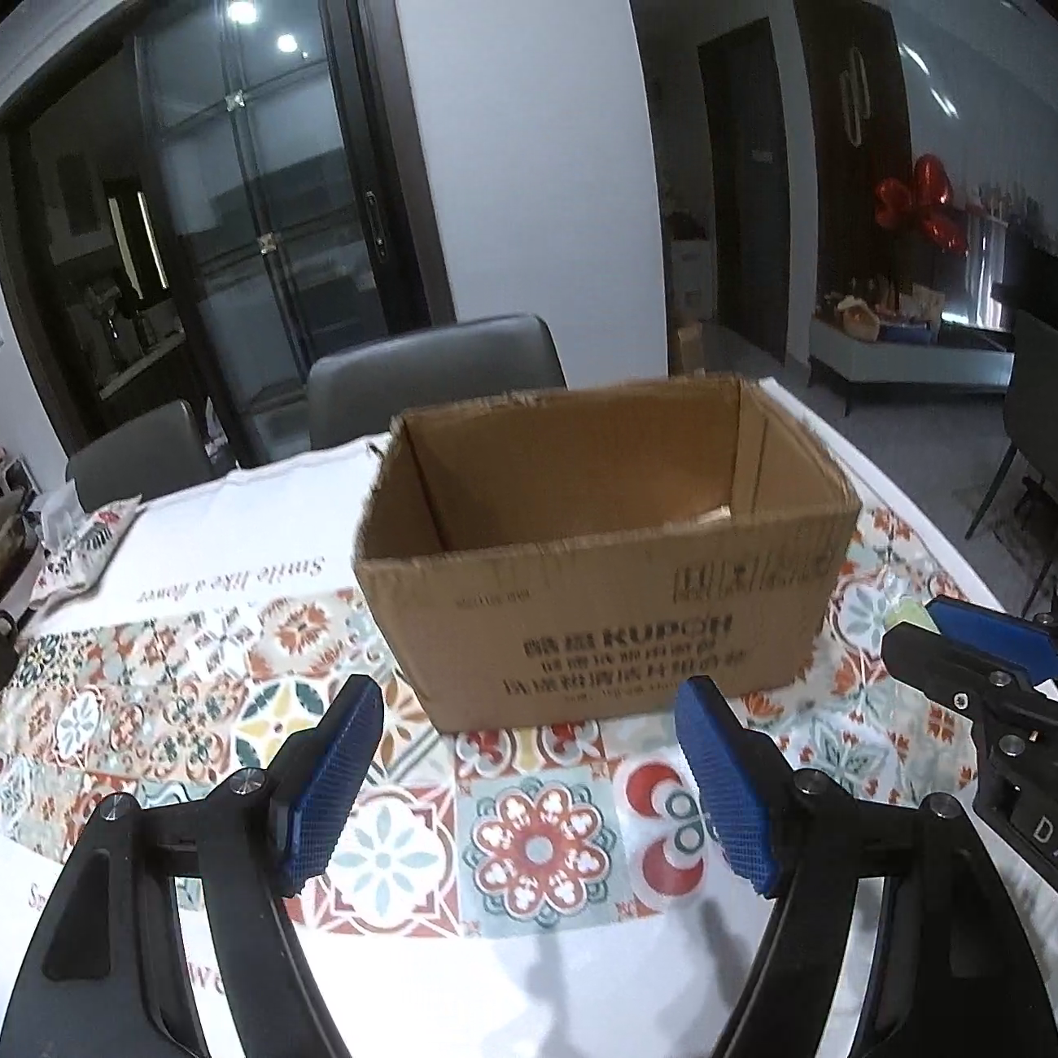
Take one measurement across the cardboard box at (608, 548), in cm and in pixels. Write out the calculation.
Physical span ~ 19.9 cm
Opposite edges: (591, 389), (626, 713)
Span in the image = sqrt((626 - 591)**2 + (713 - 389)**2) = 326 px
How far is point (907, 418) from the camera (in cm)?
188.3
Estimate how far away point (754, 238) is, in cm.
238.8
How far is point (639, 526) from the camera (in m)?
0.372
